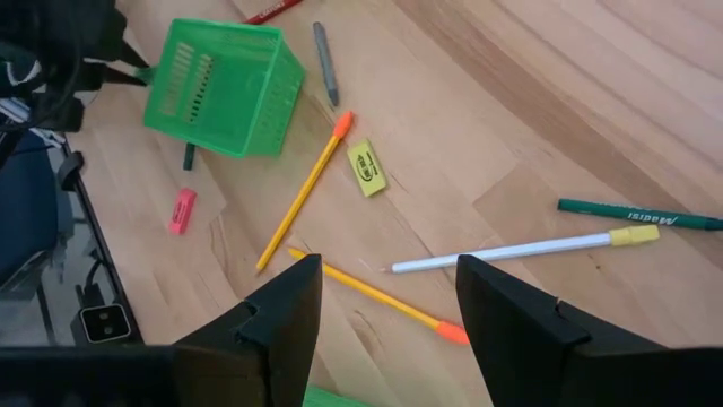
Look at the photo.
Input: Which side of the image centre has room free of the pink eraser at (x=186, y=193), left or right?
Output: right
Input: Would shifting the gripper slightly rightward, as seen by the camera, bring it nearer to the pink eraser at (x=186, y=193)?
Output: no
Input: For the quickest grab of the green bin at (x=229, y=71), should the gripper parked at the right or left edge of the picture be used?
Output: left
